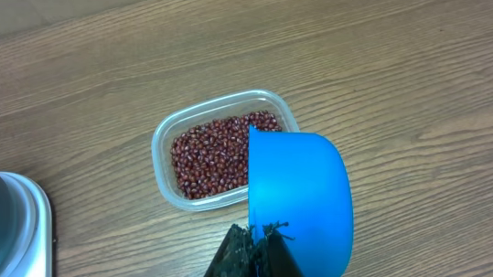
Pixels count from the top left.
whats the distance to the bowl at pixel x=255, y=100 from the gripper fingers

268 mm

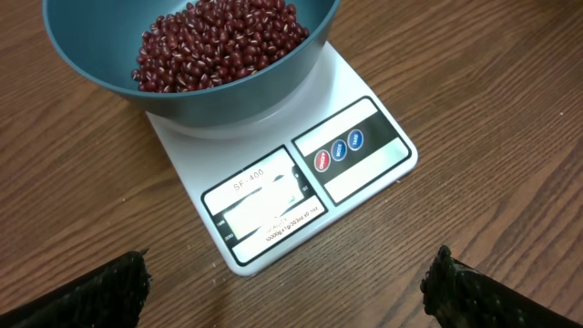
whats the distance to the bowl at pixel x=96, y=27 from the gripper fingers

197 mm

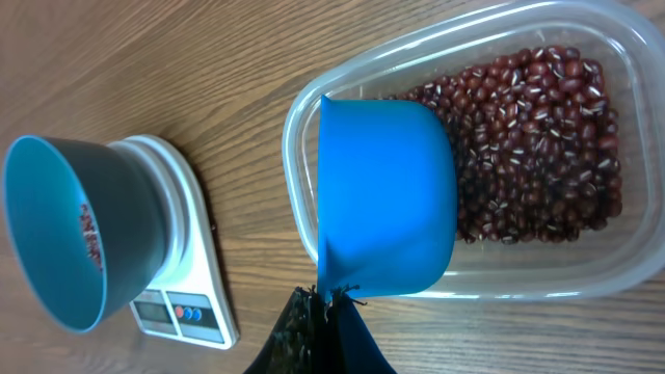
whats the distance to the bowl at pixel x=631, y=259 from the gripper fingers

118 mm

